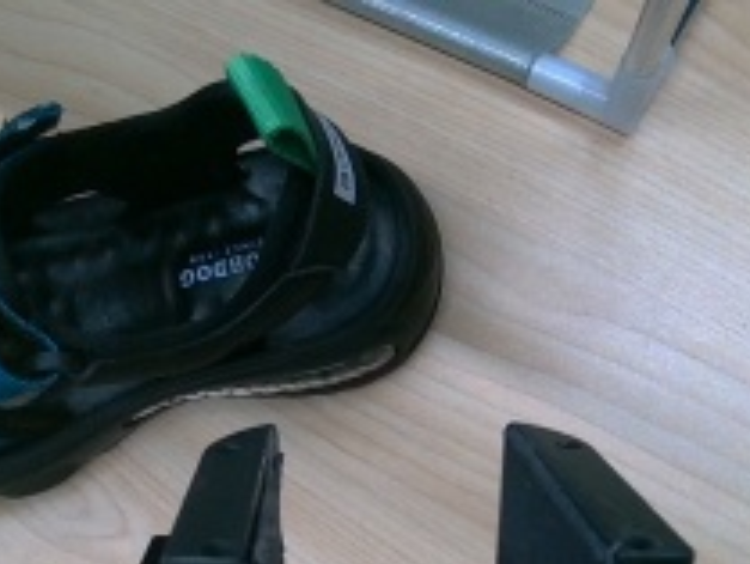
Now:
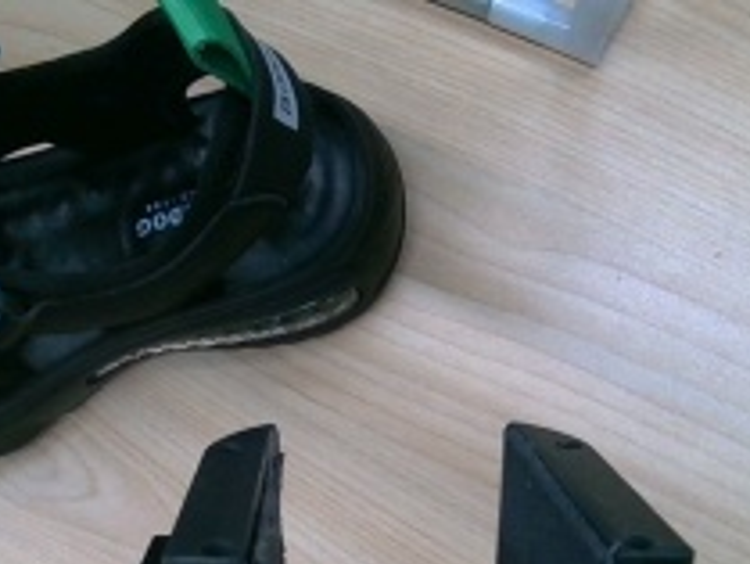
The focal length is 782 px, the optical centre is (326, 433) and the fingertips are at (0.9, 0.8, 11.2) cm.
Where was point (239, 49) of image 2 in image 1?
[308, 133]
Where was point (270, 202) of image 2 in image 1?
[324, 272]
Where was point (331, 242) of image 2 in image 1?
[374, 303]
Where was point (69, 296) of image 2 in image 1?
[125, 355]
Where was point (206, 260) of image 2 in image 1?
[257, 323]
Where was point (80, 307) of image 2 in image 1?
[133, 363]
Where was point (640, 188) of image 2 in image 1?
[669, 257]
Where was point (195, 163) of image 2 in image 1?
[241, 217]
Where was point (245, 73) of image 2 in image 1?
[311, 154]
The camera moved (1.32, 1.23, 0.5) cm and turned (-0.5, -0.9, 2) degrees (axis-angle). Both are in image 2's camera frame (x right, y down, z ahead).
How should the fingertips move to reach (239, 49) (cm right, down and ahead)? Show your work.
In image 1: (308, 133)
Lens distortion: small
Without the rotation = (308, 133) rotated by (0.5, 0.9, -2) degrees = (310, 126)
Shift in y = 126 − 49 = 77 px
Pixels from centre = 126 − 433 = -307 px
Depth = (focal length × move down − pixels from centre × move ahead) / shift = (782 × 1.23 − (-307) × 0.5) / 77 = (961.86 − (-153.5)) / 77 = 1115.36 / 77 = 14.5 cm
Right of the camera = (x − centre x) × depth / focal length = (239 − 326) × 14.5 / 782 = -1.6 cm
Down from the camera = (y − centre y) × depth / focal length = (49 − 433) × 14.5 / 782 = -7.1 cm
Offset = (right, down, depth) − fingertips = (-1.6, -7.1, 14.5) − (0.9, 0.8, 11.2) = (-2.5, -7.9, 3.3) cm
If I closed now, would that point be between the fingertips? no
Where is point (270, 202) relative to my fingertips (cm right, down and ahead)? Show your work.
In image 1: (324, 272)
Lens distortion: small
Without the rotation = (324, 272) rotated by (0.5, 0.9, -2) degrees = (331, 265)
Shift in y = 265 − 202 = 63 px
Pixels from centre = 265 − 433 = -168 px
Depth = (focal length × move down − pixels from centre × move ahead) / shift = (782 × 1.23 − (-168) × 0.5) / 63 = (961.86 − (-84)) / 63 = 1045.86 / 63 = 16.6 cm
Right of the camera = (x − centre x) × depth / focal length = (270 − 326) × 16.6 / 782 = -1.2 cm
Down from the camera = (y − centre y) × depth / focal length = (202 − 433) × 16.6 / 782 = -4.9 cm
Offset = (right, down, depth) − fingertips = (-1.2, -4.9, 16.6) − (0.9, 0.8, 11.2) = (-2.1, -5.7, 5.4) cm
If I closed now, would that point be between the fingertips? no
